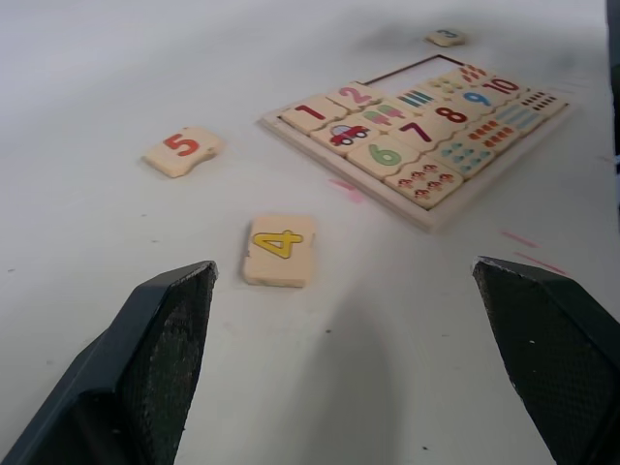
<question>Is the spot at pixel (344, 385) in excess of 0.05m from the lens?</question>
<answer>yes</answer>
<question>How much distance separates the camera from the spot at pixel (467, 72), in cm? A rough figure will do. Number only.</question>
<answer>33</answer>
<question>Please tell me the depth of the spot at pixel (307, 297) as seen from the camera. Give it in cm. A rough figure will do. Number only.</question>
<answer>15</answer>
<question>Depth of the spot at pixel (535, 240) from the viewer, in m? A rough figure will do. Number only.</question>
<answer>0.19</answer>
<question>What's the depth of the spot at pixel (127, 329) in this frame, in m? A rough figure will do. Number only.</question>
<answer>0.06</answer>
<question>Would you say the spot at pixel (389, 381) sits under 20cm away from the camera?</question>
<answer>yes</answer>
